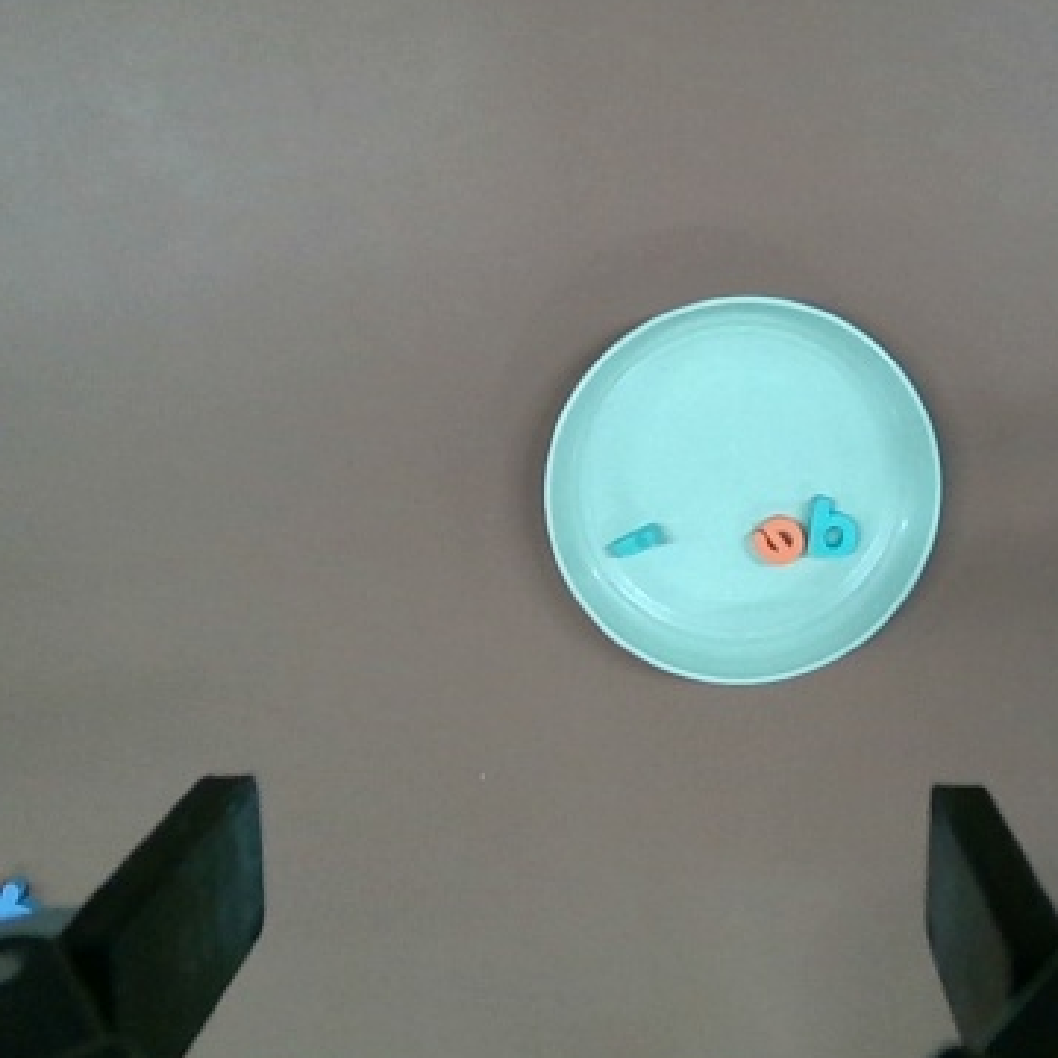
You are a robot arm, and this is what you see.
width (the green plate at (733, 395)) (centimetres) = 20.1
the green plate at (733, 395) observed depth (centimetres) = 58.3
